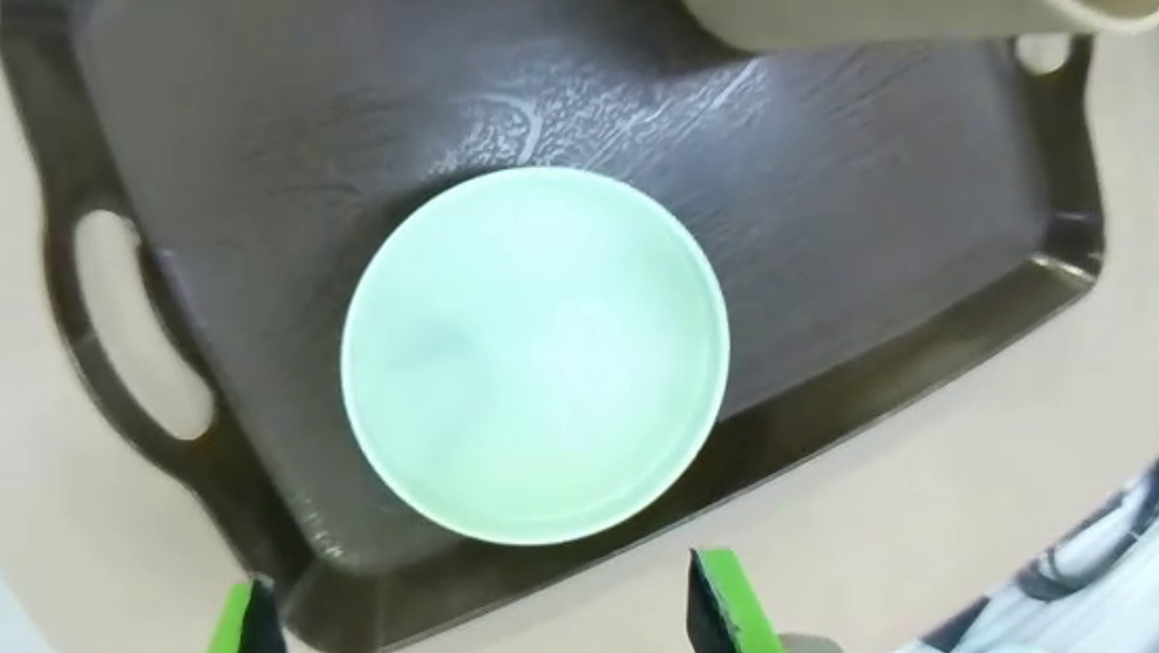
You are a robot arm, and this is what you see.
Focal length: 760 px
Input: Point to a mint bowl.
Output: x=536, y=352
